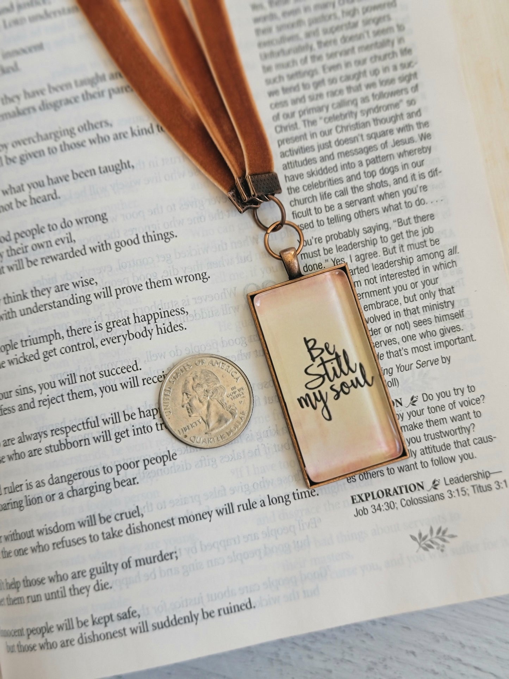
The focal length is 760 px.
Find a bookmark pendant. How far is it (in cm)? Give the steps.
Position in the image: (327, 375)
Opposite edges: (286, 252), (358, 473)
Size in the image = √((358 - 286)² + (473 - 252)²) = 232 px
True size ≈ 5.8 cm
Distance from the camera = focal length · true size / size in the image = 760 · 5.8 / 232 = 19.0 cm
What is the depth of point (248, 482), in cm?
19.3
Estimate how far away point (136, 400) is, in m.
0.20
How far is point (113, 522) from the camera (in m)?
0.19
